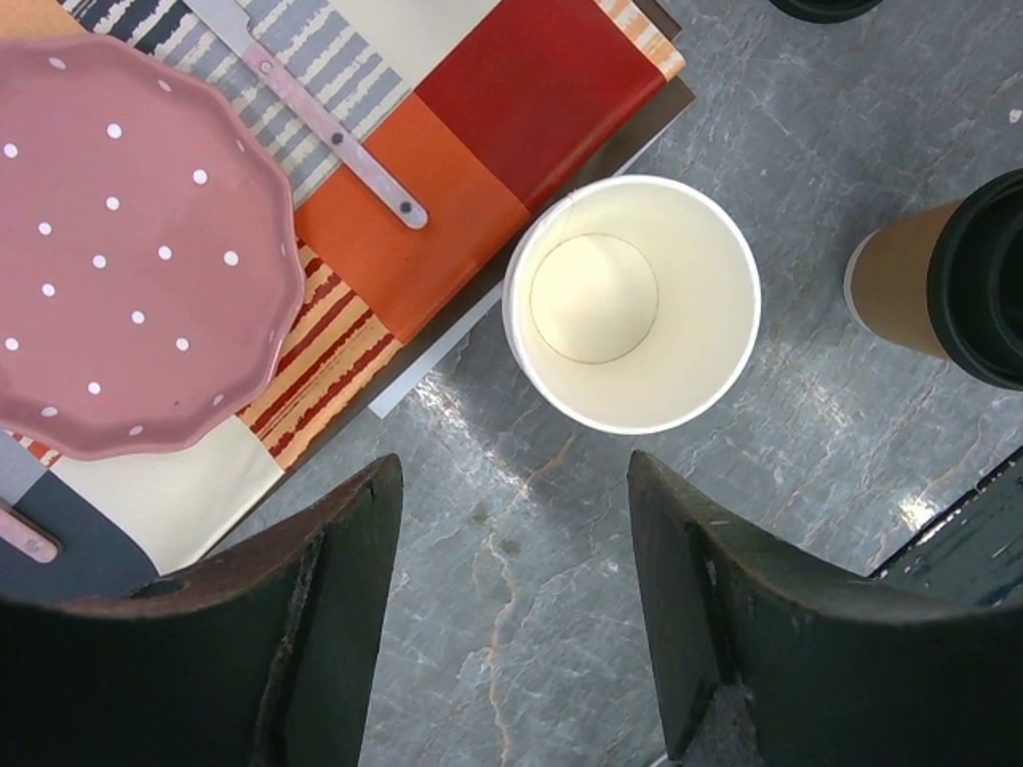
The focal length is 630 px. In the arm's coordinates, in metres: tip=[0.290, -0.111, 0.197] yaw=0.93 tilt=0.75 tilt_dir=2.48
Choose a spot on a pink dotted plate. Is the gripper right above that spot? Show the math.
Pink dotted plate: pixel (151, 272)
Where the gripper would land: (514, 373)
Offset right in the picture ≈ -0.179 m
Offset up in the picture ≈ 0.055 m
Picture right, in the arm's axes = (cos(yaw), sin(yaw)) = (cos(0.93), sin(0.93)) = (0.598, 0.802)
Picture up, in the arm's axes = (-sin(yaw), cos(yaw)) = (-0.802, 0.598)
Move = offset right * picture right + offset up * picture up = -0.179 * (0.598, 0.802) + 0.055 * (-0.802, 0.598) = (-0.151, -0.111) m
New position = tip + move = (0.290, -0.111) + (-0.151, -0.111) = (0.139, -0.222) m
Distance to move = sqrt((-0.151)^2 + (-0.111)^2) = 0.187 m
Lined up (within 0.02 m)? 0.187 >= 0.02, so no
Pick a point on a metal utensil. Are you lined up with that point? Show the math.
Metal utensil: pixel (357, 158)
Where the gripper would land: (514, 373)
Offset right in the picture ≈ -0.076 m
Offset up in the picture ≈ 0.109 m
Picture right, in the arm's axes = (cos(yaw), sin(yaw)) = (cos(0.93), sin(0.93)) = (0.598, 0.802)
Picture up, in the arm's axes = (-sin(yaw), cos(yaw)) = (-0.802, 0.598)
Move = offset right * picture right + offset up * picture up = -0.076 * (0.598, 0.802) + 0.109 * (-0.802, 0.598) = (-0.133, 0.004) m
New position = tip + move = (0.290, -0.111) + (-0.133, 0.004) = (0.157, -0.107) m
Distance to move = sqrt((-0.133)^2 + 0.004^2) = 0.133 m
Lined up (within 0.02 m)? 0.133 >= 0.02, so no
